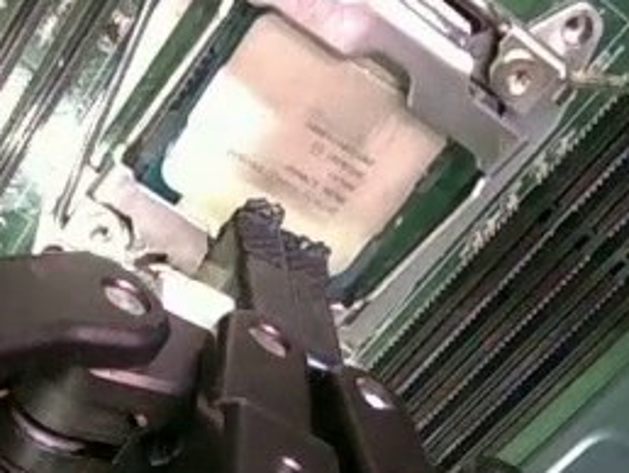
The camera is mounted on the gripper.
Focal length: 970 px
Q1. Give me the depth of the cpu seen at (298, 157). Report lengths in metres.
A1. 0.186m or so.

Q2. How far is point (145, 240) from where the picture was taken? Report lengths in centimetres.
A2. Estimated at 19.2cm.

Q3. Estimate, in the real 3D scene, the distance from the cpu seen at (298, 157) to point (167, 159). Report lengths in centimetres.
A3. approx 2.5cm

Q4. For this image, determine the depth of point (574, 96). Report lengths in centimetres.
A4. Depth: 19.2cm.

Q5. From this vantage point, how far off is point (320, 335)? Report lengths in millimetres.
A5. Roughly 141mm from the viewpoint.

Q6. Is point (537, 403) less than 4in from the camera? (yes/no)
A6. no

